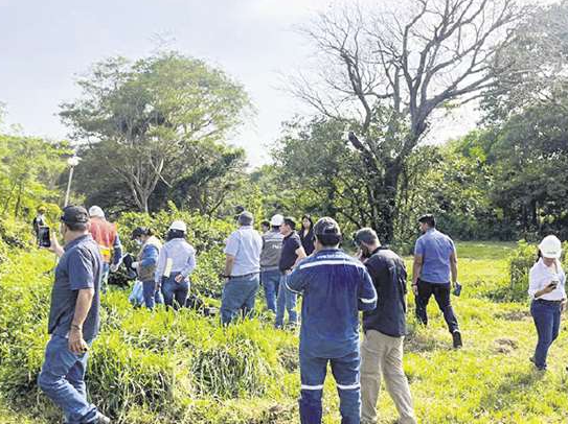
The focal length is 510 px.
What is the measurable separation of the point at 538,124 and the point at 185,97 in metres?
19.3

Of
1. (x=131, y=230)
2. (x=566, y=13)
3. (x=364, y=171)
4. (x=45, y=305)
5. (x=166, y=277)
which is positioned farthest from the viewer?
(x=566, y=13)

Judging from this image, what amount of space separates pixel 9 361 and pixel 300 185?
15.4 meters

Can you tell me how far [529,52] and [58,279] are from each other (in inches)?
803

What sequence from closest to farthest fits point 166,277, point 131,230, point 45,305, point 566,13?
point 45,305 → point 166,277 → point 131,230 → point 566,13

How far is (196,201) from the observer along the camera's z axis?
3221 cm

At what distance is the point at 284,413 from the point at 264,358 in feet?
2.64

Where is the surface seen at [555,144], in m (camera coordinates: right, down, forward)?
(15.32, -3.78, 28.70)

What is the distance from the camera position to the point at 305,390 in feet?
11.9

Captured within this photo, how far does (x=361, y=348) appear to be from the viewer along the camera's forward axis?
429 cm

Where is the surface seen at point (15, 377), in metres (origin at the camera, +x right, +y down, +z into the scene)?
(-2.48, 1.53, 4.65)

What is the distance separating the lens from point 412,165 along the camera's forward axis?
737 inches

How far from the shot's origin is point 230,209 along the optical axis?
3114 centimetres

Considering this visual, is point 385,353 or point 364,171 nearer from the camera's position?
point 385,353

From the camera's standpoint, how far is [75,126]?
1218 inches

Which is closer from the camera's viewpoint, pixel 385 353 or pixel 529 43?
pixel 385 353

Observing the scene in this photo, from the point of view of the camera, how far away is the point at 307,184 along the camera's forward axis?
19554mm

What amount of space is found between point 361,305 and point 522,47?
19479 millimetres

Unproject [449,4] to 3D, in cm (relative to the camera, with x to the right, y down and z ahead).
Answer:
(619, -775, 1939)

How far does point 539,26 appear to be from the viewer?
1880 cm

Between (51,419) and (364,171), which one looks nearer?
(51,419)

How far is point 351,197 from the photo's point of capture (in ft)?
64.4

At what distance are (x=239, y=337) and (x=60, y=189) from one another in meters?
32.5
